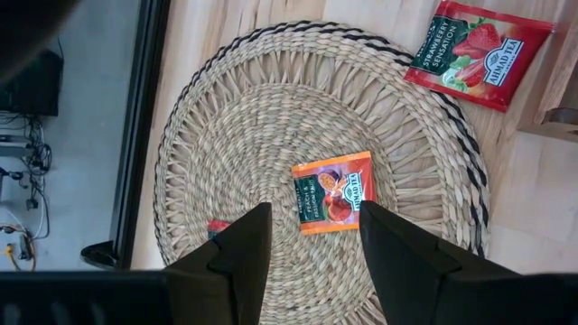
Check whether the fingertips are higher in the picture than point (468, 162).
No.
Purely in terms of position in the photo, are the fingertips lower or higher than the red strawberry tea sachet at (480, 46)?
The fingertips are lower in the photo.
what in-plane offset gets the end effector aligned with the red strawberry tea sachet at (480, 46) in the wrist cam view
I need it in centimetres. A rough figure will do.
Jog 13 centimeters to the right and 6 centimeters up.
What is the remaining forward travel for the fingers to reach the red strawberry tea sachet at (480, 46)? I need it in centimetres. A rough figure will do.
The red strawberry tea sachet at (480, 46): 13 centimeters.
